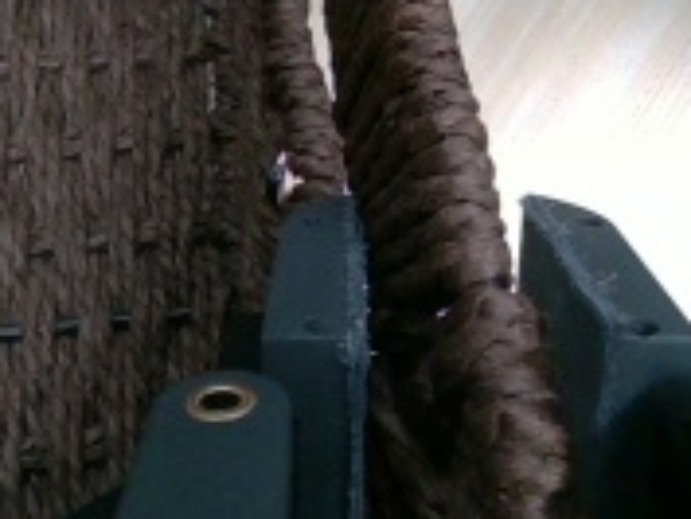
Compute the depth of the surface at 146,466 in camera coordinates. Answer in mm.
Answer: roughly 65 millimetres
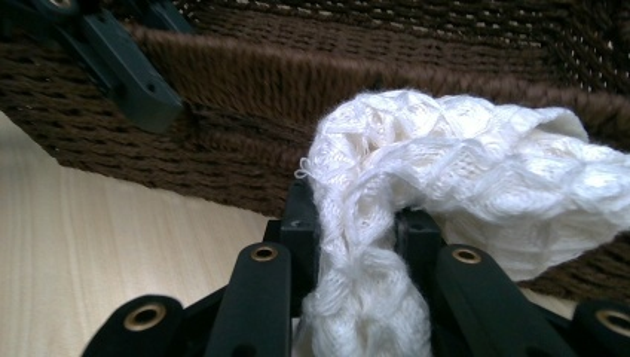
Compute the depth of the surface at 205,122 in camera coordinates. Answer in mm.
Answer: roughly 156 millimetres
